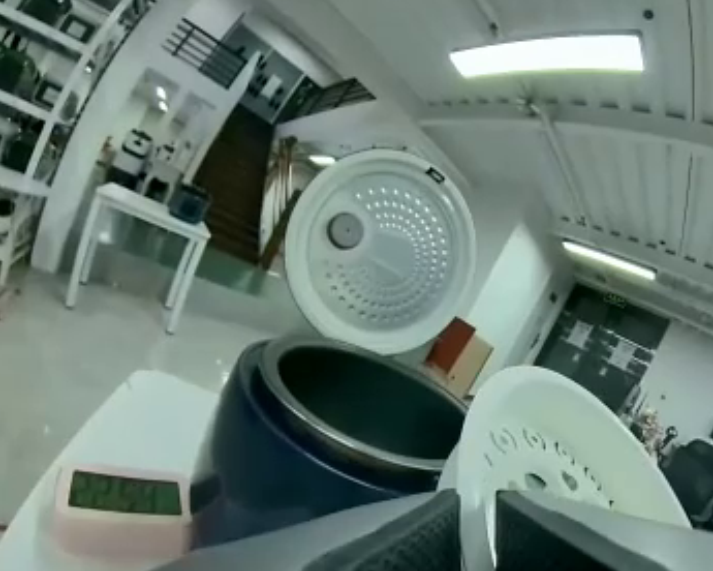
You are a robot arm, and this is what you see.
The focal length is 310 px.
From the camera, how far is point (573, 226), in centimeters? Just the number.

334.1

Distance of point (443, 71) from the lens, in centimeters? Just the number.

254.5

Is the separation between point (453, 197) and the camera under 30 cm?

no

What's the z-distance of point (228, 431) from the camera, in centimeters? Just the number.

22.2

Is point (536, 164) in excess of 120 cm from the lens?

yes

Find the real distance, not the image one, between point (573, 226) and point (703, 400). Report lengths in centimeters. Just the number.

322.4

